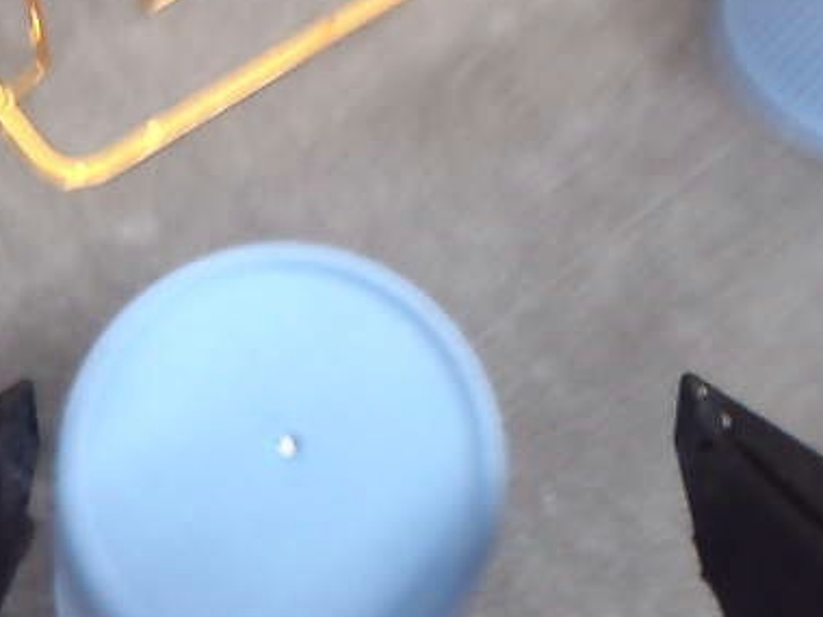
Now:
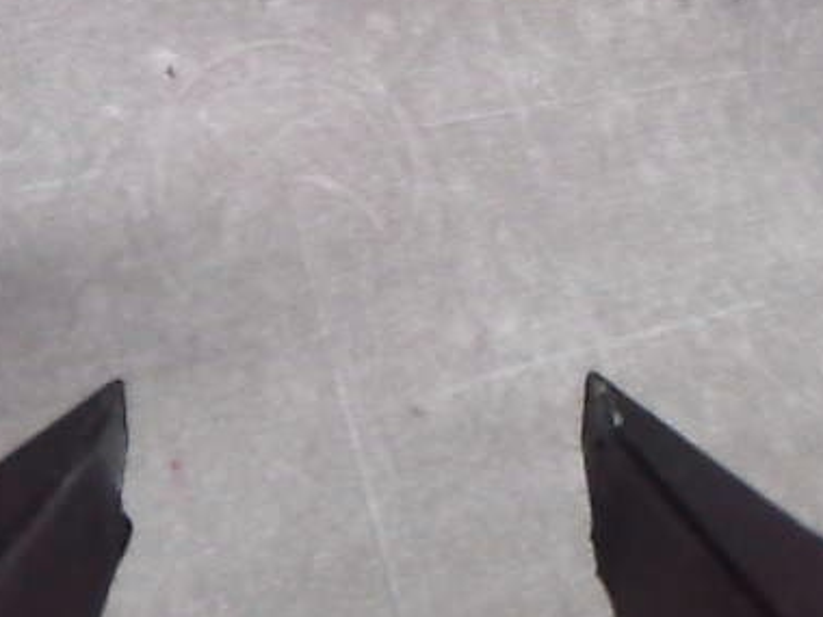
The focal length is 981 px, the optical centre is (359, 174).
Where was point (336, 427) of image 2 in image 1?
out of view
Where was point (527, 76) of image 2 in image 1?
[491, 279]
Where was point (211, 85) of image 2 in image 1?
hidden
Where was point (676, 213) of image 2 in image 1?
[741, 361]
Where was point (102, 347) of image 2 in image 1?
out of view
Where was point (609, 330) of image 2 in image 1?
hidden
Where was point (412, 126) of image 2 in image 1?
hidden
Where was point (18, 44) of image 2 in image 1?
out of view
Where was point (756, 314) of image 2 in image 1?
out of view
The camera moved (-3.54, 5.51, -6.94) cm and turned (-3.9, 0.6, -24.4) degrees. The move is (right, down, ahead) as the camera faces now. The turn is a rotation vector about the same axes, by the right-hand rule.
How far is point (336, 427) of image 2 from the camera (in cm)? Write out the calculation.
Match in image 1: out of view, so can't triangulate
Depth by eye: about 27.5 cm
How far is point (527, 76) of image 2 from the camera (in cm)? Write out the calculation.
Match in image 1: (491, 279)
Lens distortion: small
Corrected for the turn = (491, 279) rotated by (3.9, -0.6, 24.4) degrees = (439, 256)
Shift in y = 256 - 76 = 180 px
Pixels from centre = 256 - 174 = 82 px
Depth = (focal length * move down - pixels from centre * move ahead) / shift = (981 * 5.51 - 82 * (-6.94)) / 180 = (5405.31 - (-569.08)) / 180 = 5974.39 / 180 = 33.2 cm
